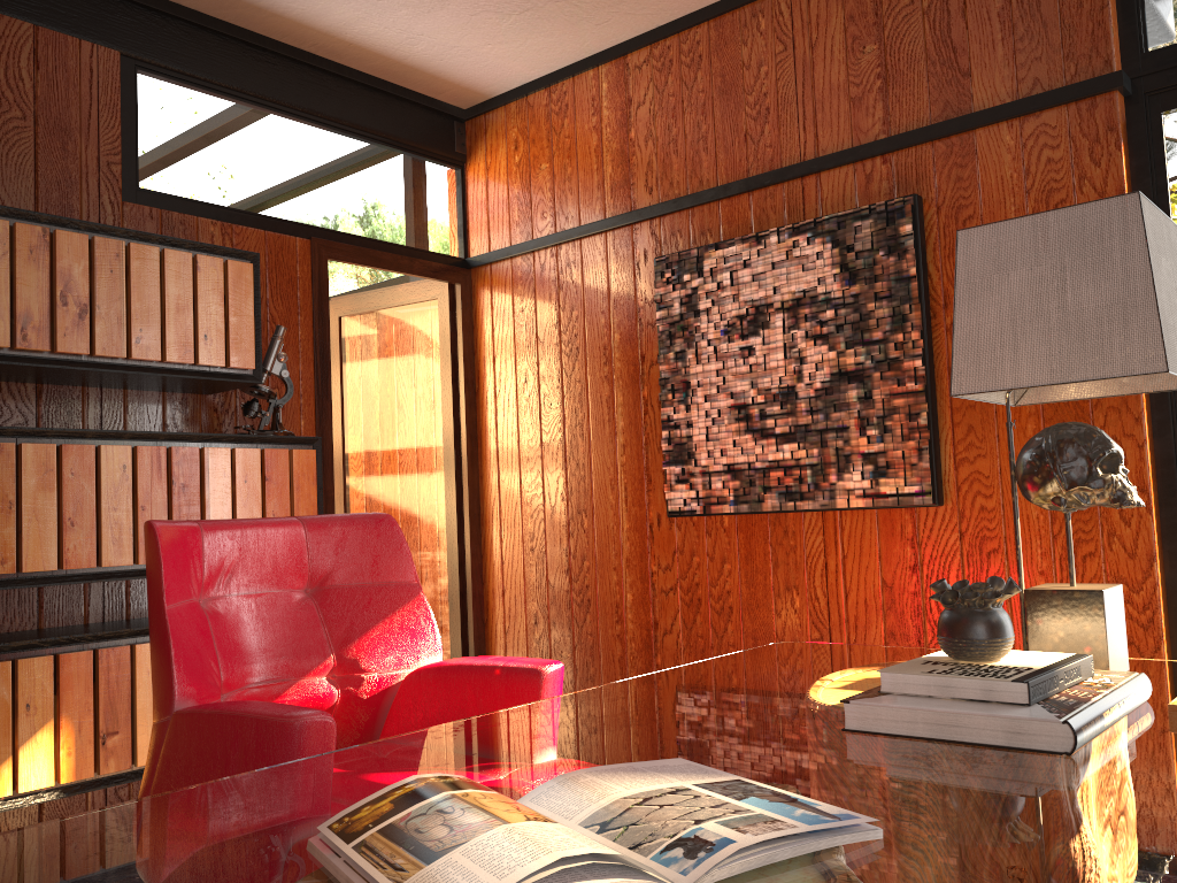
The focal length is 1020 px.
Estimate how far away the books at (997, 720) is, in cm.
136.4
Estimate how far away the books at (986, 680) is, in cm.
138.0
